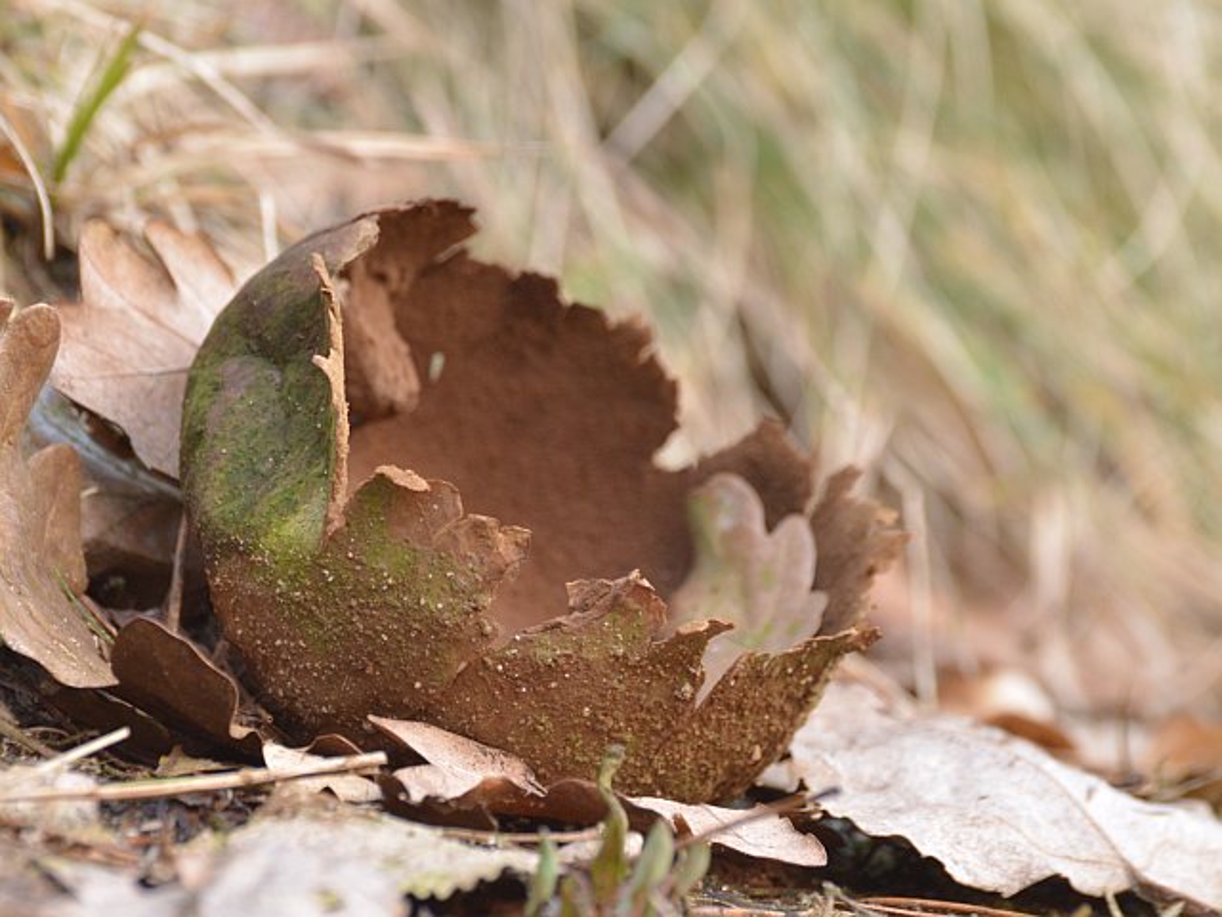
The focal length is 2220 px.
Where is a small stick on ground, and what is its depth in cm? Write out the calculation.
Pixel: (176, 579)
Edges: (172, 633), (184, 511)
Size in the image = √((184 - 172)² + (633 - 511)²) = 123 px
Actual size ≈ 1.3 cm
Depth = focal length · actual size / size in the image = 2220 · 1.3 / 123 = 23.5 cm
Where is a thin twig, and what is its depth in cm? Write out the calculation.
Pixel: (755, 816)
Edges: (674, 845), (835, 789)
Size in the image = √((835 - 674)² + (845 - 789)²) = 170 px
Actual size ≈ 1.6 cm
Depth = focal length · actual size / size in the image = 2220 · 1.6 / 170 = 20.9 cm
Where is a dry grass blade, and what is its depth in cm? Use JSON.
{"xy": [84, 749], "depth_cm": 21.1}
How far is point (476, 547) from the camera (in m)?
0.218
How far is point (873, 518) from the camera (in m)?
0.255
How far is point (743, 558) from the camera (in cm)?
26.7
